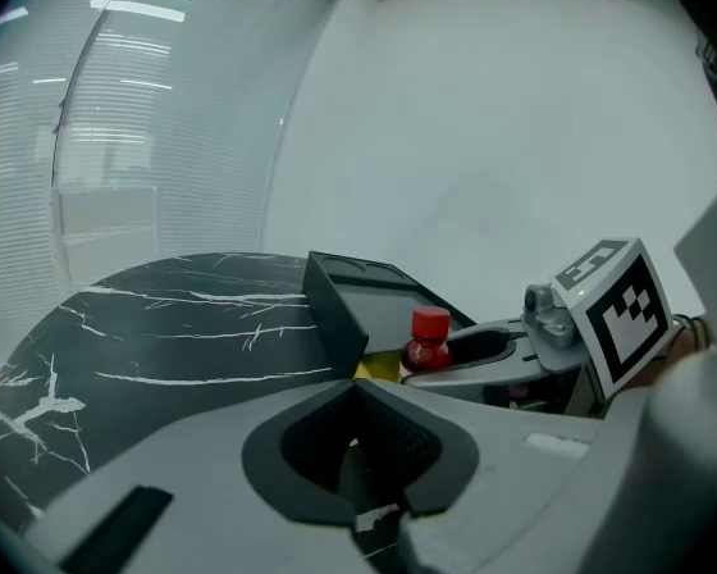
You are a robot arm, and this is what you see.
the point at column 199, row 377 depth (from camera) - 14.9cm
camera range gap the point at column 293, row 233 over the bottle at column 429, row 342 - 108.9cm
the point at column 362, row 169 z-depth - 91.5cm
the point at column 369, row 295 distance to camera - 29.2cm
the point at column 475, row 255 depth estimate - 67.3cm
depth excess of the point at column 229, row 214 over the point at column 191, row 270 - 57.5cm
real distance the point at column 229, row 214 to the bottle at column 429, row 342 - 114.0cm
